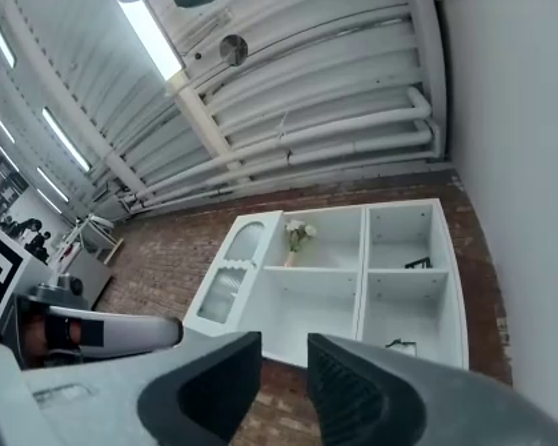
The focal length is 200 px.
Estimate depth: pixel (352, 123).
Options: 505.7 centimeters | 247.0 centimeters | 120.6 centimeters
120.6 centimeters

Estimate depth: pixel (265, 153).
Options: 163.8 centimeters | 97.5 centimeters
163.8 centimeters

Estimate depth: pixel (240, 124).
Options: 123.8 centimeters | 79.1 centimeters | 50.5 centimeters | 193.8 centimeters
193.8 centimeters

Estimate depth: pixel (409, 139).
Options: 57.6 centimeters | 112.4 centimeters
112.4 centimeters

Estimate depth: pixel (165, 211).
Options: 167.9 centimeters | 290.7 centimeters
290.7 centimeters

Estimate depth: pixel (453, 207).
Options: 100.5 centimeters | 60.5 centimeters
100.5 centimeters

